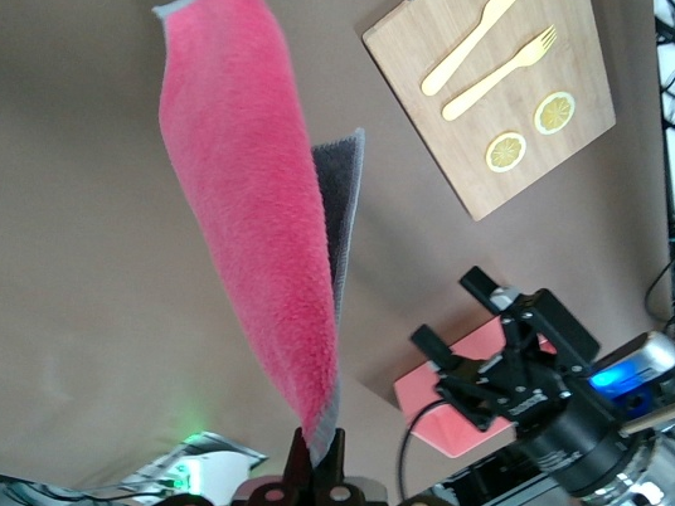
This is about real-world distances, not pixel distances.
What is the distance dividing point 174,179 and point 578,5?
20.44 inches

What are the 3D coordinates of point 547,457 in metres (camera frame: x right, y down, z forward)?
(0.170, 0.166, 0.384)

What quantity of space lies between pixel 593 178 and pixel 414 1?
44.9 centimetres

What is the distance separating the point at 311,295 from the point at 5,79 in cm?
47.2

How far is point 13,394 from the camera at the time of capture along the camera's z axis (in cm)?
71.2

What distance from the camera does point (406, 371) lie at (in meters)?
0.978

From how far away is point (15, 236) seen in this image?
1.840ft

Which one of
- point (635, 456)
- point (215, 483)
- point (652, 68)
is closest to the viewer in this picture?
point (635, 456)

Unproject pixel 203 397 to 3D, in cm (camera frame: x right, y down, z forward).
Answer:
(-23.2, 25.0, 84.0)

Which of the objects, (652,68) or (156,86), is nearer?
(156,86)

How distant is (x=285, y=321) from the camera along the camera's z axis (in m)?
0.145

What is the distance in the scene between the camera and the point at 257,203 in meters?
0.159

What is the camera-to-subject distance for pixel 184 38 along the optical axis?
204 millimetres

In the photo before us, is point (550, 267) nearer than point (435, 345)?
No

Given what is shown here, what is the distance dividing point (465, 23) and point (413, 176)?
20.0 cm

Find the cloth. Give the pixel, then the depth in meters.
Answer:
(251, 241), 0.157 meters

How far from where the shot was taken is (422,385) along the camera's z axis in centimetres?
95.5

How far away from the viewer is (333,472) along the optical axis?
0.426ft
